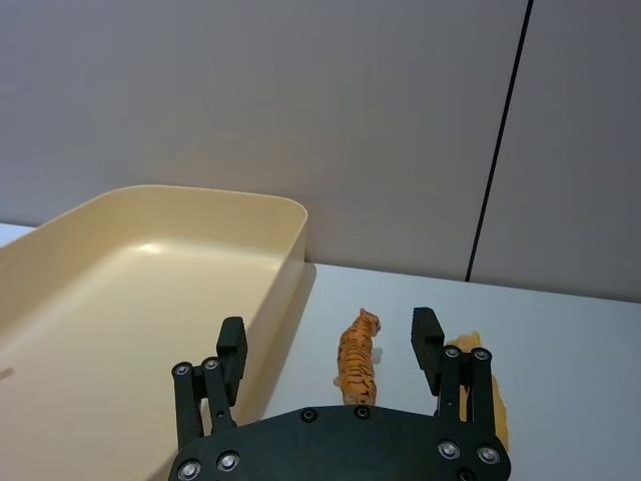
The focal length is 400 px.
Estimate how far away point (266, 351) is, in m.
0.326
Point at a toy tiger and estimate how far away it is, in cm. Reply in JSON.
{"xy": [355, 380], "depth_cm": 26.2}
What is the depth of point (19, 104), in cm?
45.6
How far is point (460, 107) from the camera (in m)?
0.367
